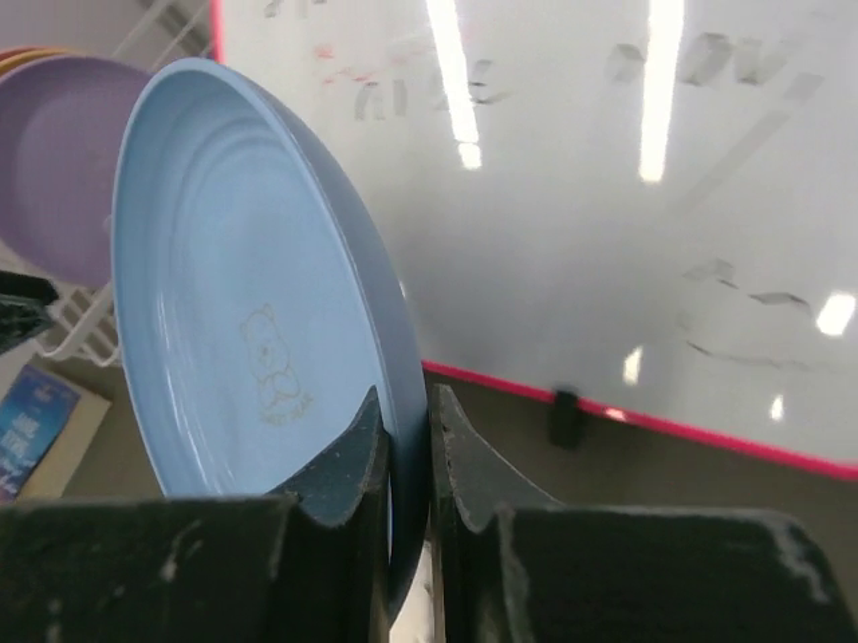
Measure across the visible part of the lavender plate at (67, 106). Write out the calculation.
Physical size: about 17.9 cm
Opposite edges: (37, 266), (79, 56)
Size in the image = sqrt((79 - 37)^2 + (266 - 56)^2) = 214 px
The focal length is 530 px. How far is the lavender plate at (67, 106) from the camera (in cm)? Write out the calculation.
Depth = focal length * physical size / size in the image = 530 * 17.9 / 214 = 44.3 cm
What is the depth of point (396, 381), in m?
0.110
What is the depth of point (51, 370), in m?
0.575
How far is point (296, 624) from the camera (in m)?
0.032
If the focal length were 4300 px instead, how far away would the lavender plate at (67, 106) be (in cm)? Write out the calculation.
Depth = focal length * physical size / size in the image = 4300 * 17.9 / 214 = 359.7 cm
